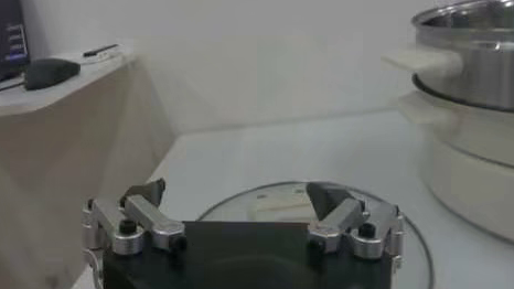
approx. length of the mouse - 89 mm
camera depth of the handle near column 431, row 62 - 342 mm
camera range to the mouse - 575 mm
